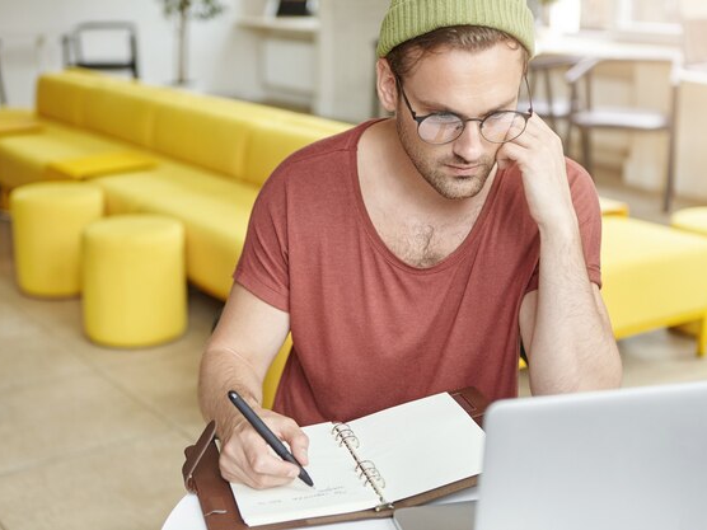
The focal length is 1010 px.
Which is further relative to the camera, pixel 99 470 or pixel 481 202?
pixel 99 470

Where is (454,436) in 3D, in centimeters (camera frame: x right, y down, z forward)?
(13, 23, 133)

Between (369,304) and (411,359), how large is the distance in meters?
0.11

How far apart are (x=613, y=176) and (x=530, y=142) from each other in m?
5.86

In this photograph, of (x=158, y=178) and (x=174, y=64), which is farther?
(x=174, y=64)

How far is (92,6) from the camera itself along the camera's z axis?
34.4ft

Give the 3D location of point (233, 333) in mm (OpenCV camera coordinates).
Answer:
(-196, 112, 1644)

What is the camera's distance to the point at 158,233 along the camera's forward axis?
3.98 meters

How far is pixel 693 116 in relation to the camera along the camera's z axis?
251 inches

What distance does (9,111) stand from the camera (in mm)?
7263

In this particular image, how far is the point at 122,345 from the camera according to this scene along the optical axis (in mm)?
3966

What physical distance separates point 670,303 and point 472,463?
266 cm

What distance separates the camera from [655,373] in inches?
146

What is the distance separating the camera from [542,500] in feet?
2.94

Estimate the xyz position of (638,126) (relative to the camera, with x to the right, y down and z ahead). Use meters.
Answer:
(1.64, -0.80, 5.81)

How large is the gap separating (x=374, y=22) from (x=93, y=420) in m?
7.31

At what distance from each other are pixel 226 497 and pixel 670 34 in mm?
6648

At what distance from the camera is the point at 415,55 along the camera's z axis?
4.82 feet

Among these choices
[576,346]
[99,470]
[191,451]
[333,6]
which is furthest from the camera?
[333,6]

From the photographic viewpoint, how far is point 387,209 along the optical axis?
1659 millimetres

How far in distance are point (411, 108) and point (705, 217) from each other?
304 centimetres

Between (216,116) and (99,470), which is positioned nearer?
(99,470)

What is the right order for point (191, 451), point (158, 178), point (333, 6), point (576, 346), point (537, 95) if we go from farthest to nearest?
point (333, 6), point (537, 95), point (158, 178), point (576, 346), point (191, 451)
